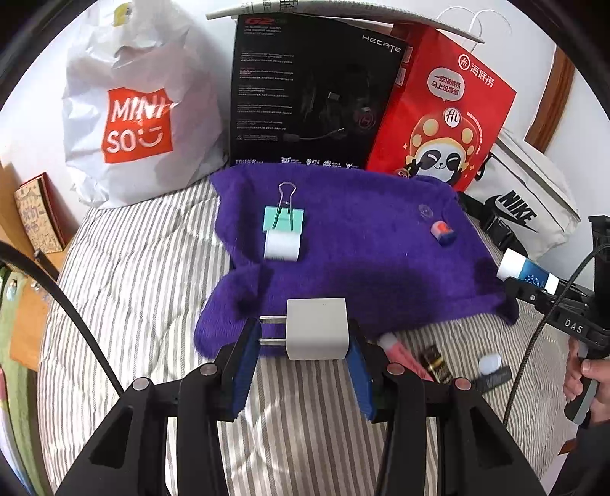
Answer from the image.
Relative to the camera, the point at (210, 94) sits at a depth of 19.8 cm.
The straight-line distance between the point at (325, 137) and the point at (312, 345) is 28.8 cm.
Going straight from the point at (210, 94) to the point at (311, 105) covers 12.7 cm.
